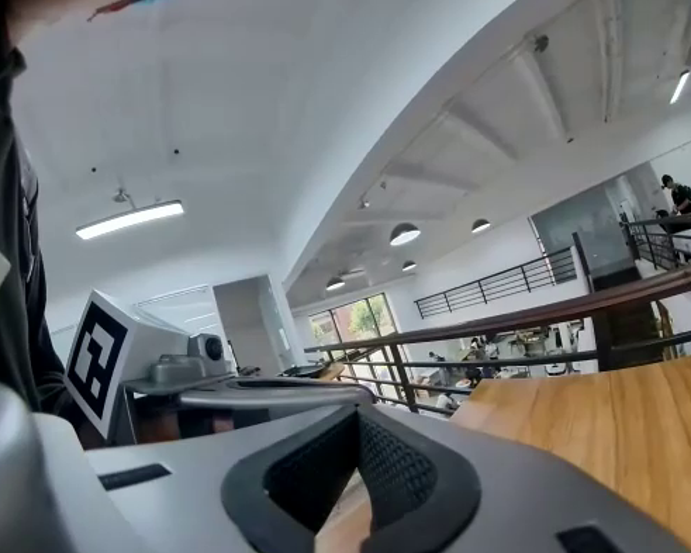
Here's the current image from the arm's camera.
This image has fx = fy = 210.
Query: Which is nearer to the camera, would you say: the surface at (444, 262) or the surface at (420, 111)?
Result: the surface at (420, 111)
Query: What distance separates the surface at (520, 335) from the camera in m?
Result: 7.25 m
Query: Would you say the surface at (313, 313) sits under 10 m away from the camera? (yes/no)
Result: yes
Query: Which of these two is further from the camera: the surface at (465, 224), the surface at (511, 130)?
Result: the surface at (465, 224)
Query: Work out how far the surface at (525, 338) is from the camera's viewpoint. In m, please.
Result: 6.93 m
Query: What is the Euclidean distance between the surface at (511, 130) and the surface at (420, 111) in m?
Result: 4.43 m
